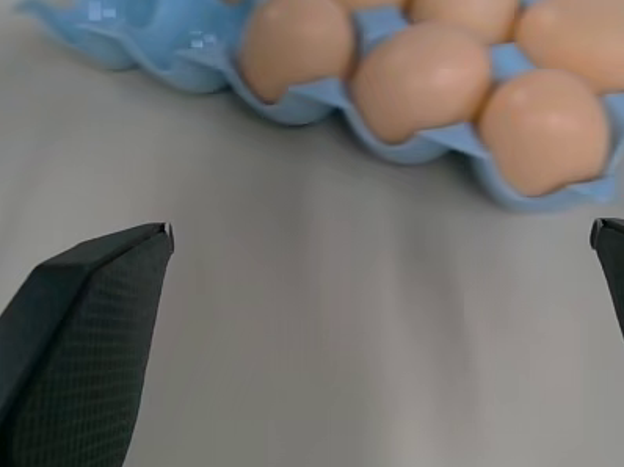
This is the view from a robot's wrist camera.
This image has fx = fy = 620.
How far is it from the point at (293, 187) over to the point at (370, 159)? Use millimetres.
Straight line: 30 mm.
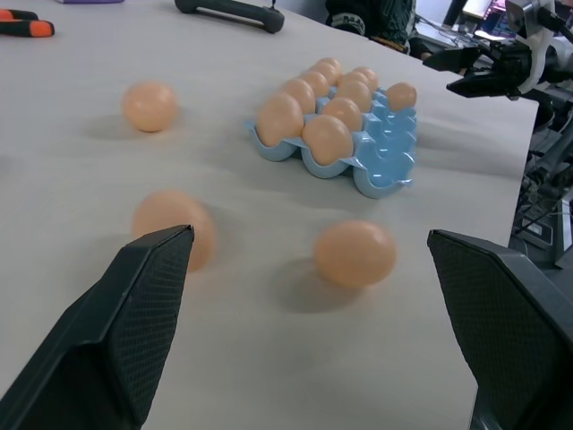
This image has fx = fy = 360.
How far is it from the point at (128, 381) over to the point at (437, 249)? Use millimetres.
Straight line: 82 mm.
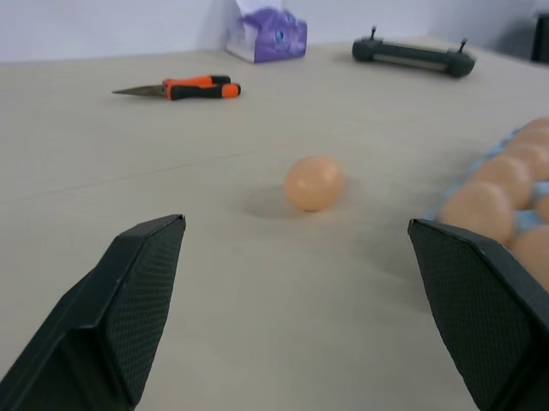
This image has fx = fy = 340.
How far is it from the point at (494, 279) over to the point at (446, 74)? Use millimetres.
Straight line: 684 mm.
